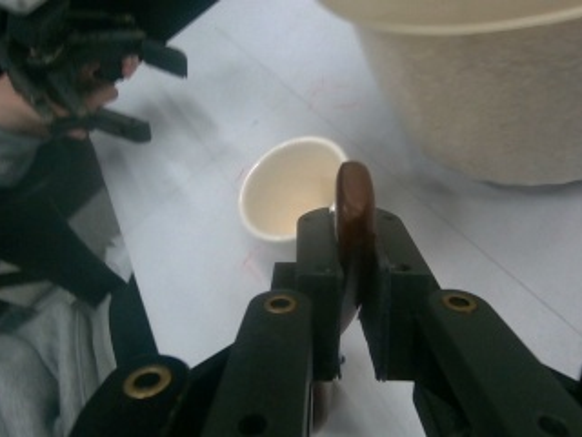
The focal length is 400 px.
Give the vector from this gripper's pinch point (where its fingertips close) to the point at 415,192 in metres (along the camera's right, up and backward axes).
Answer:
(0.065, 0.023, -0.135)

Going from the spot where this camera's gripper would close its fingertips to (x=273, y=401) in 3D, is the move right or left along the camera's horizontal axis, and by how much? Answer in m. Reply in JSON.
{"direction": "left", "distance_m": 0.017}

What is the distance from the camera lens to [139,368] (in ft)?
0.196

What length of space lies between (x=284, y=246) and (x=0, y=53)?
0.276 metres

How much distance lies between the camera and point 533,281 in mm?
192

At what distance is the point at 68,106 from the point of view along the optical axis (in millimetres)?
303

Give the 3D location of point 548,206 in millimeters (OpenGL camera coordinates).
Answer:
(139, 6, -206)

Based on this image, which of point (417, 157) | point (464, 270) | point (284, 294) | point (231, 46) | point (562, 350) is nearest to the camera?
point (284, 294)

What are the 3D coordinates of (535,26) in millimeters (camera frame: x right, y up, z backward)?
(75, 59, -117)

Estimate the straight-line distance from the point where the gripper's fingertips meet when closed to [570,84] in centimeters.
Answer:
10.2

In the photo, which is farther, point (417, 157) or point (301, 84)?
point (301, 84)

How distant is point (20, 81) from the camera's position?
0.995 ft

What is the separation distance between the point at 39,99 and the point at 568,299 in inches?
14.39

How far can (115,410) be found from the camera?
0.053 meters

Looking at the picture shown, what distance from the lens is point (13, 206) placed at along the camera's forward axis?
435mm

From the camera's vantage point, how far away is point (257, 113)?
360mm

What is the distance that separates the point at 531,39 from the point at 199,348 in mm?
245

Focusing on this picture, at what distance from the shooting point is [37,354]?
0.353 meters

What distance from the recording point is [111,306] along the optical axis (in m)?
0.407

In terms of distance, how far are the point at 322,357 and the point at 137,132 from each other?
27.3 cm

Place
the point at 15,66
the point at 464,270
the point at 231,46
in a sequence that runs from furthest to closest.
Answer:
1. the point at 231,46
2. the point at 15,66
3. the point at 464,270

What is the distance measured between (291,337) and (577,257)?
0.621ft

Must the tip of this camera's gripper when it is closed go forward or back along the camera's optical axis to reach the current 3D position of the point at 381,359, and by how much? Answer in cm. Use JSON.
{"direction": "back", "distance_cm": 3.2}

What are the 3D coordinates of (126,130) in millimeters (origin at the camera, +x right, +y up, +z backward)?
(-124, 67, -305)

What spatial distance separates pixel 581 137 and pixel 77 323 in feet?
1.336

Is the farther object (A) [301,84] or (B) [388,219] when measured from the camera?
(A) [301,84]
